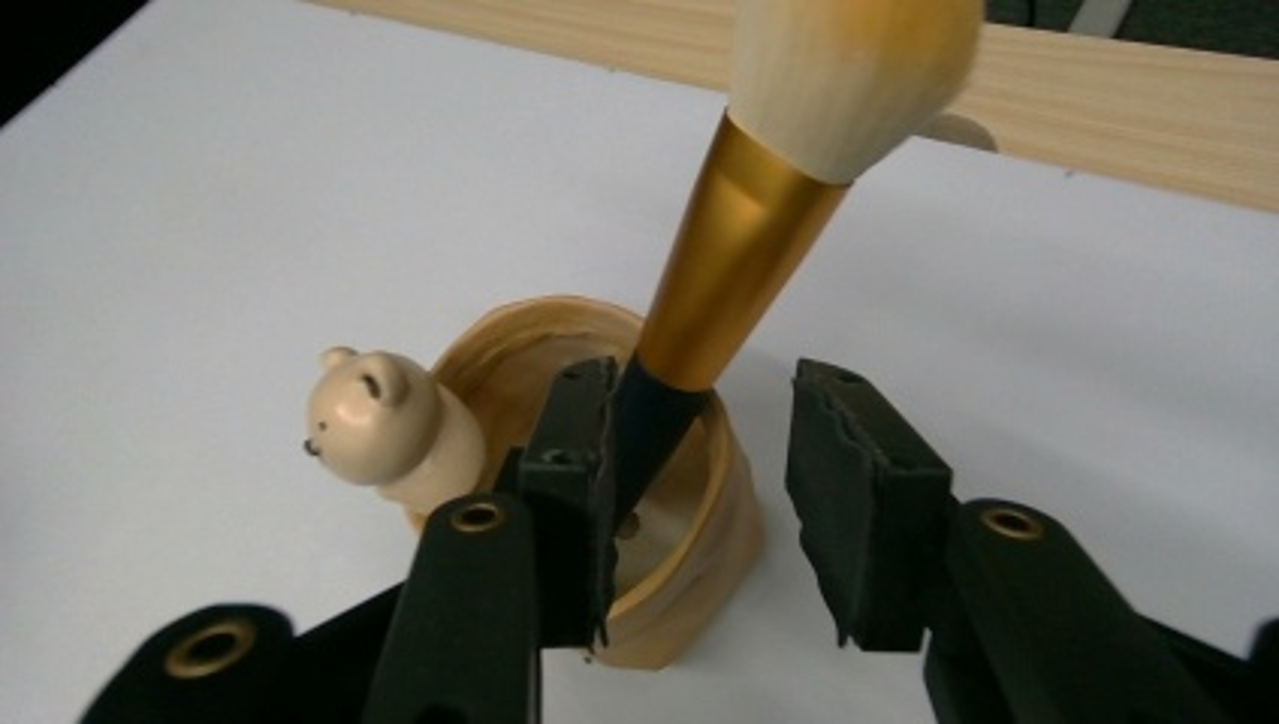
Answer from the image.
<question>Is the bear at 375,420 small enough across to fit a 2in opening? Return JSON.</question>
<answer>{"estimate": true}</answer>
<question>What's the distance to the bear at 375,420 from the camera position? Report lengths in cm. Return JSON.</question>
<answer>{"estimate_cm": 12.2}</answer>
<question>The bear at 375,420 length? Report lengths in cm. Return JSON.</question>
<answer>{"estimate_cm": 3.9}</answer>
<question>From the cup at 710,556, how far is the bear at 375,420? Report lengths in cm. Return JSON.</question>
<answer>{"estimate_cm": 7.2}</answer>
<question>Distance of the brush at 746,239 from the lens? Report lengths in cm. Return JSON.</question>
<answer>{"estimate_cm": 10.0}</answer>
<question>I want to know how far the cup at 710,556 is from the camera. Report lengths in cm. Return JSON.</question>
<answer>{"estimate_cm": 13.6}</answer>
